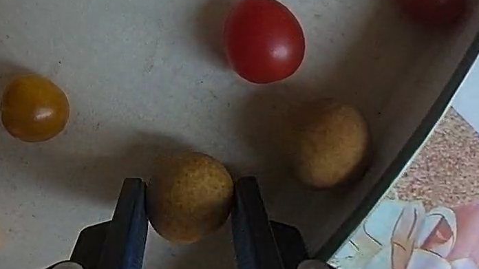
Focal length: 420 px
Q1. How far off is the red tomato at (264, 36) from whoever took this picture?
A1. I'd say 10.8 cm.

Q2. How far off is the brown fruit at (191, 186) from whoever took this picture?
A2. I'd say 10.7 cm.

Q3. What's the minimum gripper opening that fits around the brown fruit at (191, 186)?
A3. Close to 2.2 cm.

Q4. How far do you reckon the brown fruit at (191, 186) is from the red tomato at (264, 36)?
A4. Around 4.3 cm, point to point.

